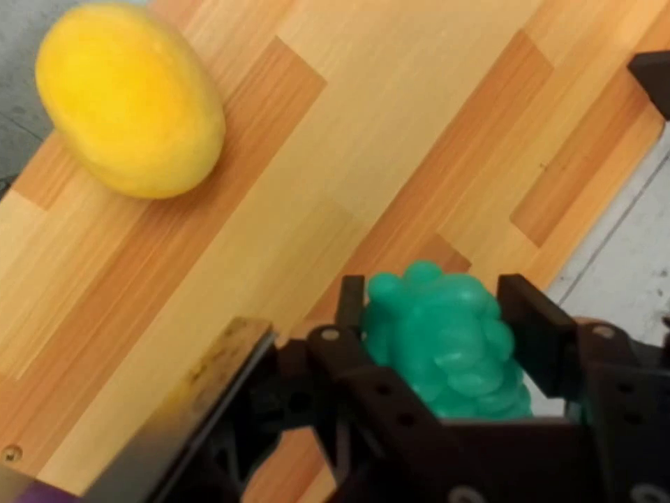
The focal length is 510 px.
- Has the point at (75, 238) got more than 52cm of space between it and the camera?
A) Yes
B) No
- B) No
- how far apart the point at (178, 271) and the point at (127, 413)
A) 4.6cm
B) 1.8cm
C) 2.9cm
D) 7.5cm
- D) 7.5cm
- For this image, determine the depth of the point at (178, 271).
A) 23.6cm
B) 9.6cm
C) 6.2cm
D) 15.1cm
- A) 23.6cm
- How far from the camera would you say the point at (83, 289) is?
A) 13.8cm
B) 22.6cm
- B) 22.6cm
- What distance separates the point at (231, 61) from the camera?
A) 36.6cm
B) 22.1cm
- B) 22.1cm
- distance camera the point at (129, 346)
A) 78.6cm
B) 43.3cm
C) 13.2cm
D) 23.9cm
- D) 23.9cm
